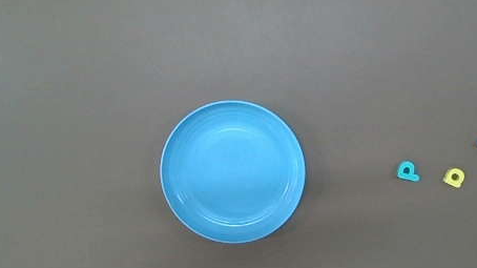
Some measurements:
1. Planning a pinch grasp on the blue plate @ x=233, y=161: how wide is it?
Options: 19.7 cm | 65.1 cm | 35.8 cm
19.7 cm
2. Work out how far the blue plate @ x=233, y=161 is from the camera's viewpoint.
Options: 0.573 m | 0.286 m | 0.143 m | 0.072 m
0.573 m
